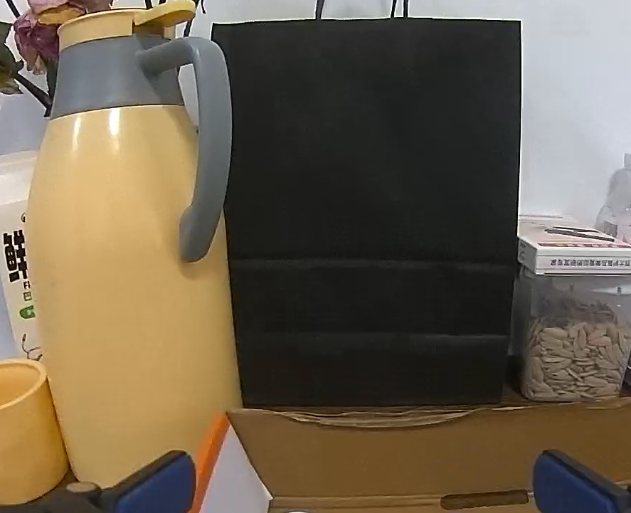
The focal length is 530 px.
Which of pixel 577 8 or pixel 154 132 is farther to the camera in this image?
pixel 577 8

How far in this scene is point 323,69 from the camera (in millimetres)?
407

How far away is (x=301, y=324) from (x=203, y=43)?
0.250 m

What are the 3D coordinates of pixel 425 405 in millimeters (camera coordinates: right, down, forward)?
(94, 128, 439)

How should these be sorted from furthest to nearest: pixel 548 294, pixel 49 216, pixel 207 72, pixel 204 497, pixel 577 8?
pixel 577 8, pixel 548 294, pixel 49 216, pixel 207 72, pixel 204 497

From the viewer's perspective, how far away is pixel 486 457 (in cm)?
29.5

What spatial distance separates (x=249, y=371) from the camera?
17.73 inches

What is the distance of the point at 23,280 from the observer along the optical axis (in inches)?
14.95

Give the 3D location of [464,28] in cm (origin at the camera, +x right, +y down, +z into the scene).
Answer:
(11.2, -18.2, 37.9)

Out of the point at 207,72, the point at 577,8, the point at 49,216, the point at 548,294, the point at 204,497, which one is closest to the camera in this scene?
the point at 204,497

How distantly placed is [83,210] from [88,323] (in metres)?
0.066

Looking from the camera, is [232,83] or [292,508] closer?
[292,508]

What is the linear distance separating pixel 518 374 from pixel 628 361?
0.113 meters

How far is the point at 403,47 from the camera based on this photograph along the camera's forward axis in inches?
15.52

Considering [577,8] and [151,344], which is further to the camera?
[577,8]

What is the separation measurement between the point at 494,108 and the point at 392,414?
0.245 meters

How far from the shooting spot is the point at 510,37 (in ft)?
1.209

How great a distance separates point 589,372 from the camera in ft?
1.354

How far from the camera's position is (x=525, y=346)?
0.436 m

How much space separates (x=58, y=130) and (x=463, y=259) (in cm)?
31.2

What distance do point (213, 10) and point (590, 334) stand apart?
0.472 m

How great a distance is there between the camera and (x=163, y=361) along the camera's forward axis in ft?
1.002

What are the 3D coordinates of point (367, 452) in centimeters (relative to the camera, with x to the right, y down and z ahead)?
(3.0, 11.5, 29.7)
